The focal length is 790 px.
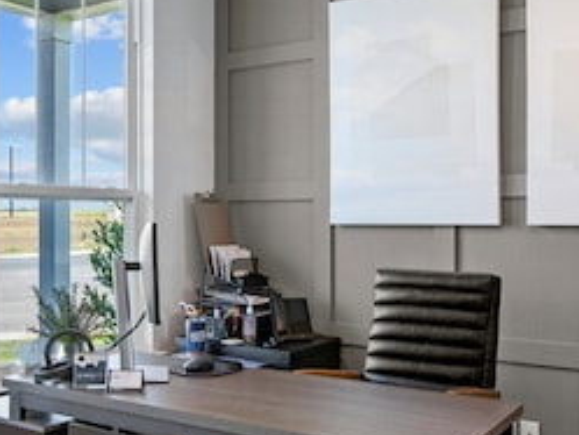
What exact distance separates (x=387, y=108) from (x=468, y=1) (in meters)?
0.58

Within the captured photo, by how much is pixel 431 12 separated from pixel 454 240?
3.36 ft

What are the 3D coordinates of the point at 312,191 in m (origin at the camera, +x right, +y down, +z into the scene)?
(0.11, -0.13, 3.98)

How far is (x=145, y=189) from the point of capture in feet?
12.6

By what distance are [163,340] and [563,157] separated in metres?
2.03

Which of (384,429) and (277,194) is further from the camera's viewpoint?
(277,194)

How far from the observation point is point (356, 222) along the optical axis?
12.5ft

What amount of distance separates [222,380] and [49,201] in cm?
136

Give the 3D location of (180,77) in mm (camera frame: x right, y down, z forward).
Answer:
(-566, -716, 4032)

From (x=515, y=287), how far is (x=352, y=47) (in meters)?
1.34

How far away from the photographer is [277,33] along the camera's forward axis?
13.4ft

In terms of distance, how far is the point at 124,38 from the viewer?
3.81m

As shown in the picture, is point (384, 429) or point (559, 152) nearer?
point (384, 429)

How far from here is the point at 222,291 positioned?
12.8ft

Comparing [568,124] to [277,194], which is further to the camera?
[277,194]

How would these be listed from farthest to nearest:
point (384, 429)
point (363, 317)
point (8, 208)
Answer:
point (363, 317), point (8, 208), point (384, 429)

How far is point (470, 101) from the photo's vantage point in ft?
11.4

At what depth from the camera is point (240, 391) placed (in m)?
2.34

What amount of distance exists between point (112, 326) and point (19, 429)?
111cm

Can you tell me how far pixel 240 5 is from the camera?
419 centimetres

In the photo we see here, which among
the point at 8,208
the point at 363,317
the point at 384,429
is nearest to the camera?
the point at 384,429

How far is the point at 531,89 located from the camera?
334 cm

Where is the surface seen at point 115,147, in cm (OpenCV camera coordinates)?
(-84, -33, 375)
